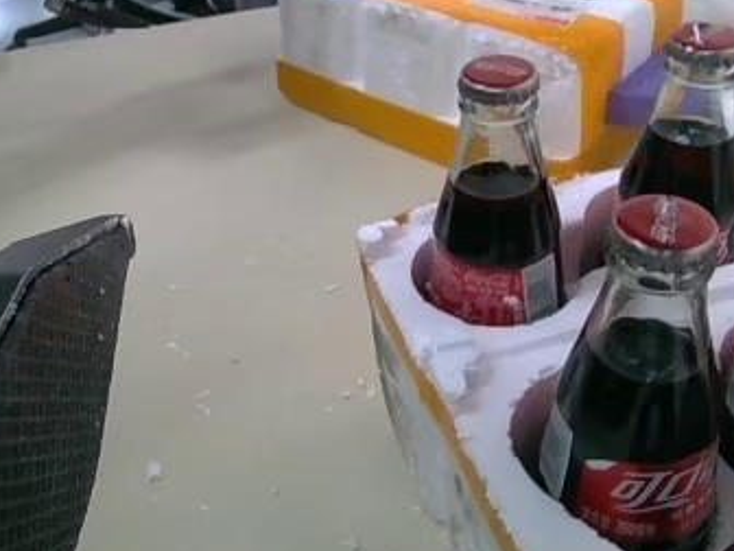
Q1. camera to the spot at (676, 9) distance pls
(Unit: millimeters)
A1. It's about 583 mm away.

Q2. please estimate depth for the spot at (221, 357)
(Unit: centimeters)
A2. Depth: 45.4 cm.

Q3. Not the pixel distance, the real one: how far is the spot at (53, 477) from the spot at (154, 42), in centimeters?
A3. Best guess: 72.6 cm.

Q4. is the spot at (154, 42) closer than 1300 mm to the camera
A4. Yes

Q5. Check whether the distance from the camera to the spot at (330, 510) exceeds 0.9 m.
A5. No

